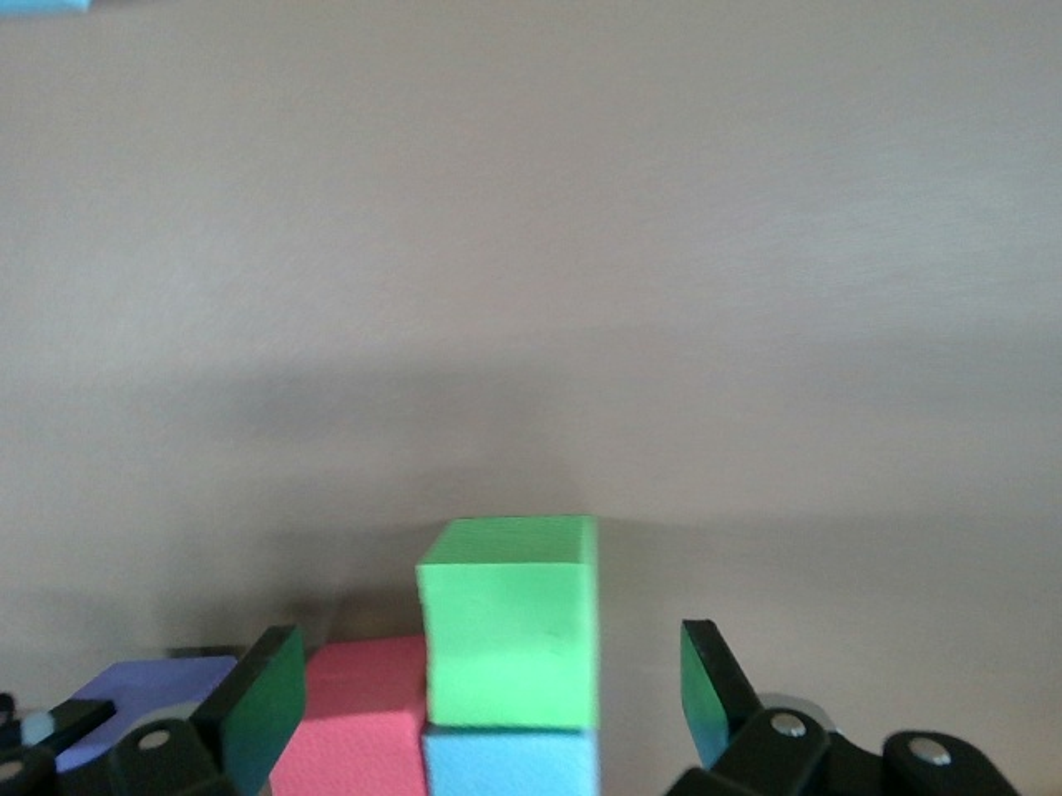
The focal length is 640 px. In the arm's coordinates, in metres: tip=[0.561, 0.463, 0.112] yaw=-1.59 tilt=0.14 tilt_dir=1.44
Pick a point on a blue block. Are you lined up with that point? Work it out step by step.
Blue block: at (506, 763)
Where the gripper would land: (526, 552)
Gap right in the picture ≈ -0.007 m
Gap up in the picture ≈ -0.075 m
Picture right, in the arm's axes = (cos(yaw), sin(yaw)) = (cos(-1.59), sin(-1.59)) = (-0.019, -1.000)
Picture up, in the arm's axes = (-sin(yaw), cos(yaw)) = (1.000, -0.019)
Move = gap right * picture right + gap up * picture up = -0.007 * (-0.019, -1.000) + (-0.075) * (1.000, -0.019) = (-0.075, 0.008) m
Goal = tip + move = (0.561, 0.463) + (-0.075, 0.008) = (0.486, 0.471) m
Distance to move = sqrt((-0.075)^2 + 0.008^2) = 0.075 m
Lined up (within 0.02 m)? 0.075 >= 0.02, so no
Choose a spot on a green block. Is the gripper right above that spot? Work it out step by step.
Green block: at (510, 617)
Where the gripper would land: (526, 552)
Gap right in the picture ≈ -0.005 m
Gap up in the picture ≈ -0.021 m
Picture right, in the arm's axes = (cos(yaw), sin(yaw)) = (cos(-1.59), sin(-1.59)) = (-0.019, -1.000)
Picture up, in the arm's axes = (-sin(yaw), cos(yaw)) = (1.000, -0.019)
Move = gap right * picture right + gap up * picture up = -0.005 * (-0.019, -1.000) + (-0.021) * (1.000, -0.019) = (-0.021, 0.005) m
Goal = tip + move = (0.561, 0.463) + (-0.021, 0.005) = (0.540, 0.468) m
Distance to move = sqrt((-0.021)^2 + 0.005^2) = 0.022 m
Lined up (within 0.02 m)? 0.022 >= 0.02, so no
